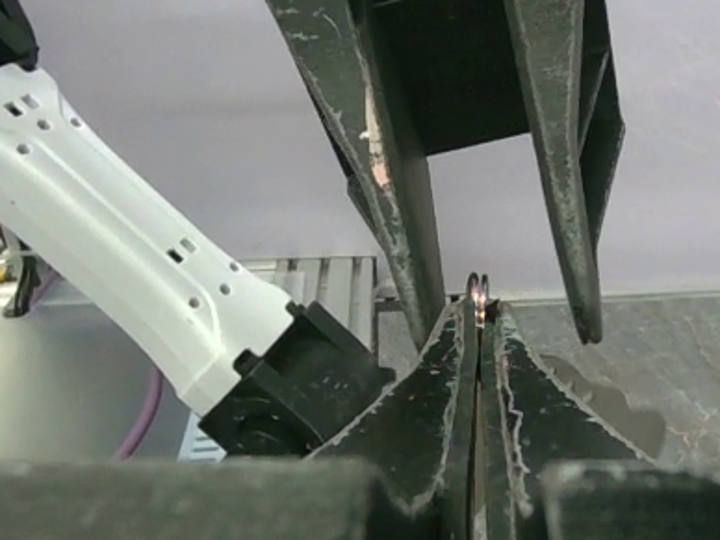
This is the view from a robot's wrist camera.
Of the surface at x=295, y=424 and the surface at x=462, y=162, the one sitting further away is the surface at x=462, y=162.
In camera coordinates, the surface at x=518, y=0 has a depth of 16.2 cm.
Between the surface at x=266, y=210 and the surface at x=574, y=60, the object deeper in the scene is the surface at x=266, y=210.
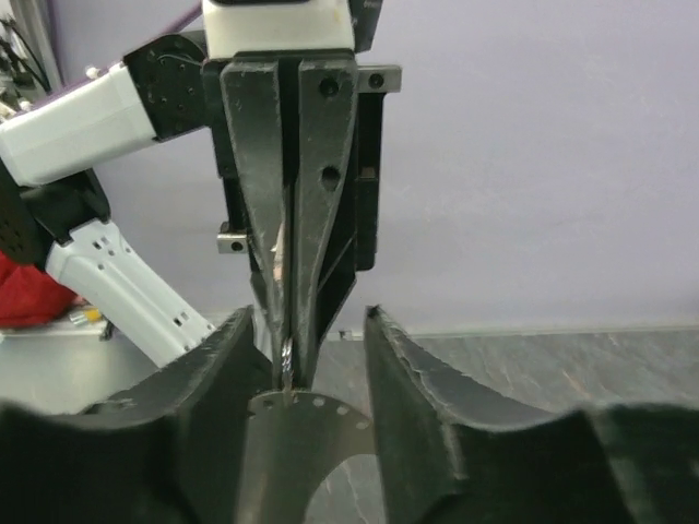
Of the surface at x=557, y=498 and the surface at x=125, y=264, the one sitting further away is the surface at x=125, y=264.
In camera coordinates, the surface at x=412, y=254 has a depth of 75.1 cm.
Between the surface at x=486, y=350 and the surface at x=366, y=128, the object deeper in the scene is the surface at x=486, y=350.
